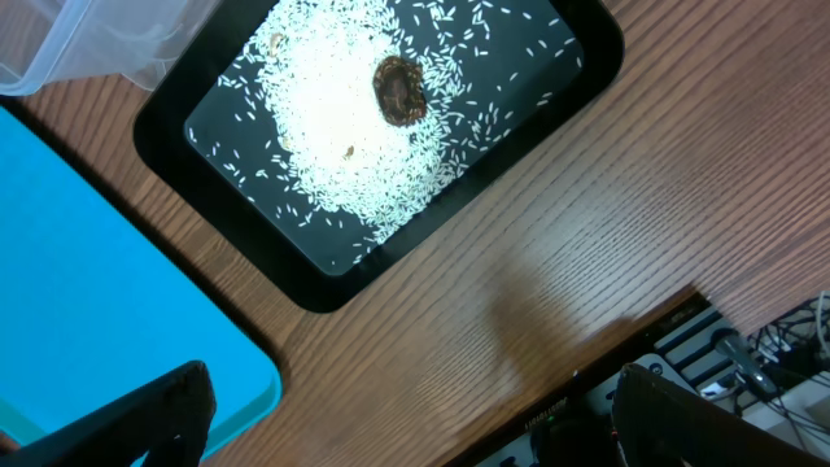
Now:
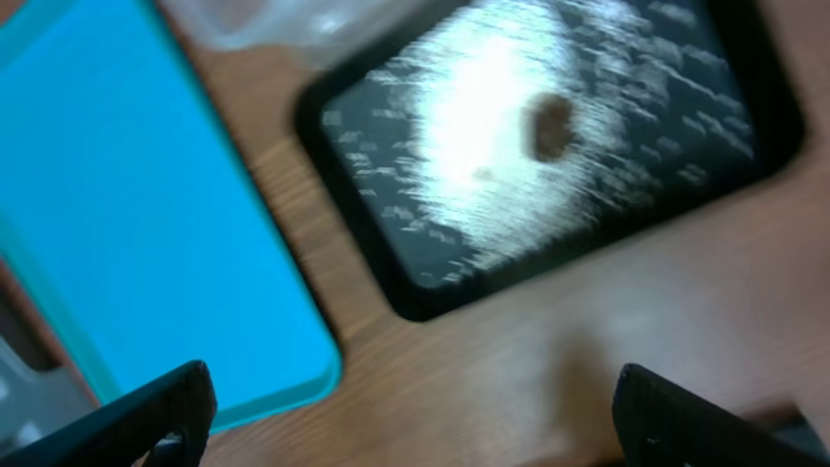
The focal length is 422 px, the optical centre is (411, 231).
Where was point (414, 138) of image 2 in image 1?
[281, 133]
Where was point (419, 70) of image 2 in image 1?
[264, 65]
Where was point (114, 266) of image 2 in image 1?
[27, 340]
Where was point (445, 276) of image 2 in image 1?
[355, 260]
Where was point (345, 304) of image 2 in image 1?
[269, 312]
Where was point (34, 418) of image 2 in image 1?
out of view
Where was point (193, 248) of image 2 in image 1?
[102, 299]
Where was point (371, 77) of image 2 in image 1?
[223, 82]
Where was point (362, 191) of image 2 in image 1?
[247, 198]
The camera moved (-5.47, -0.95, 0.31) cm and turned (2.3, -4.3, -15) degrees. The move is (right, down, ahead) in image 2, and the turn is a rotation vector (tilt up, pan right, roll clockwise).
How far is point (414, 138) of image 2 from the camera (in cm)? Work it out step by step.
Same point in image 1: (281, 133)
Lens distortion: small
With the camera's turn undone = (281, 133) rotated by (-2.3, 4.3, 15) degrees = (342, 127)
Disparity in x = 342 − 414 = -72 px
Pixels from centre = 342 − 411 = -69 px
Depth = (focal length × move right − pixels from centre × move ahead) / disparity = (422 × (-5.47) − (-69) × 0.31) / (-72) = (-2308.34 − (-21.39)) / (-72) = -2286.95 / (-72) = 31.8 cm
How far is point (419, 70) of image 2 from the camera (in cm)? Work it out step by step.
Same point in image 1: (264, 65)
Lens distortion: small
With the camera's turn undone = (264, 65) rotated by (-2.3, 4.3, 15) degrees = (344, 60)
Disparity in x = 344 − 419 = -75 px
Pixels from centre = 344 − 411 = -67 px
Depth = (focal length × move right − pixels from centre × move ahead) / disparity = (422 × (-5.47) − (-67) × 0.31) / (-75) = (-2308.34 − (-20.77)) / (-75) = -2287.57 / (-75) = 30.5 cm
